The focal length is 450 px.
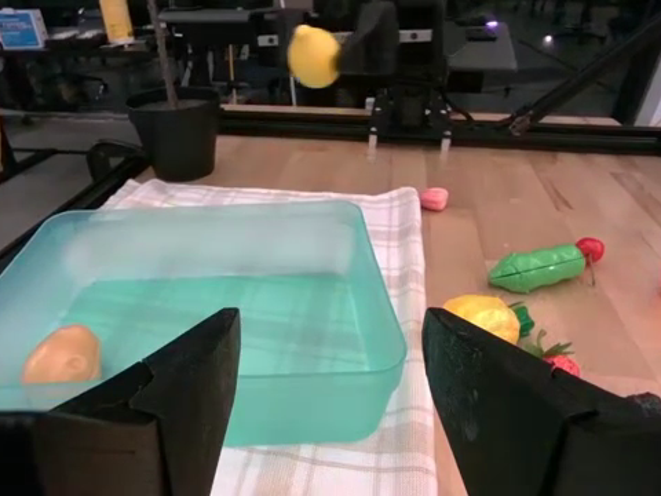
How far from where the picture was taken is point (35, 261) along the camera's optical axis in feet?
1.044

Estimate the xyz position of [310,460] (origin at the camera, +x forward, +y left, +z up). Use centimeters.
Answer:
(24.7, 1.2, -11.9)

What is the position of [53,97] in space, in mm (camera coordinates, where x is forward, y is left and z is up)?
(3314, 2178, 1186)

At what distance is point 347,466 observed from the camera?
9.66 inches

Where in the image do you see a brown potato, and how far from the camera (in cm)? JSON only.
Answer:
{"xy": [62, 353], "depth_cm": 25.5}

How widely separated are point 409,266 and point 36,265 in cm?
30.3

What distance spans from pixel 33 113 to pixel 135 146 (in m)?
3.517

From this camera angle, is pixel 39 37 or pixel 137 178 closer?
pixel 137 178

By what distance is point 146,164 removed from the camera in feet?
1.942

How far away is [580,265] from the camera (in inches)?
15.42

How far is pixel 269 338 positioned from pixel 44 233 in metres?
0.195

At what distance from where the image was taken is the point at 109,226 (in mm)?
361

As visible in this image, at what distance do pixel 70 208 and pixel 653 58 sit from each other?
134.27 inches

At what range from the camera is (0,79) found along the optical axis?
123.16 inches

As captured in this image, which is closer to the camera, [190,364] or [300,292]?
[190,364]

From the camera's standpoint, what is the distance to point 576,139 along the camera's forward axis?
66.3cm

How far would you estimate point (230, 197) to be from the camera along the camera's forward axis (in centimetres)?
51.9

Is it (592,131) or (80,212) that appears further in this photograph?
(592,131)
